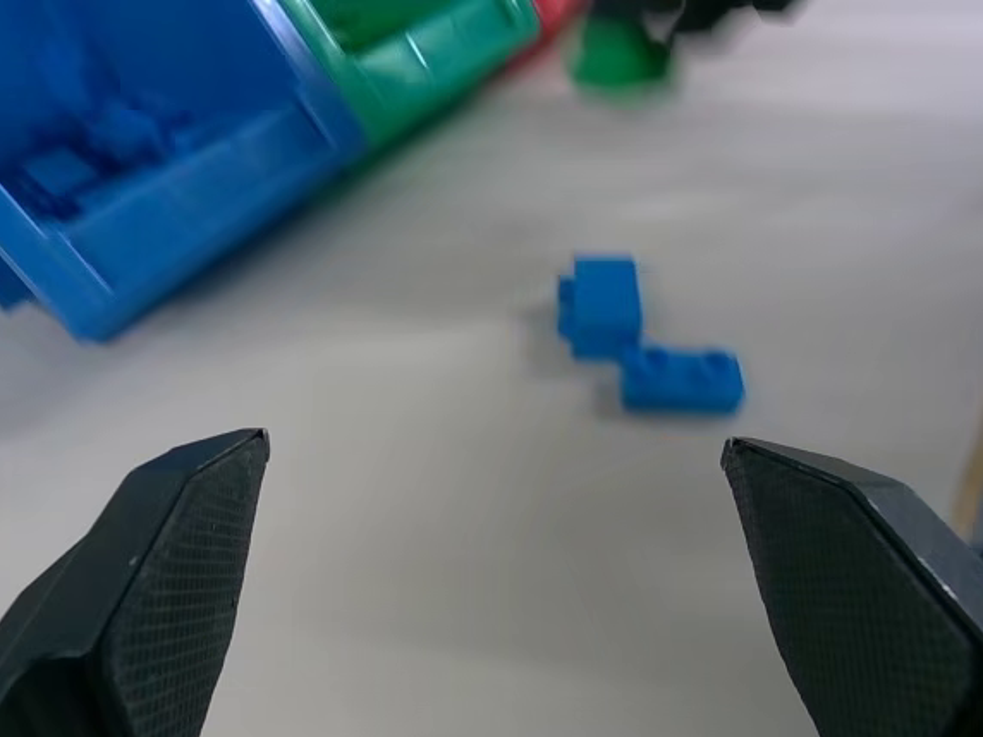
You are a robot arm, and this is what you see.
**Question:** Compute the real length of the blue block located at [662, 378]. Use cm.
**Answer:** Roughly 3.2 centimeters

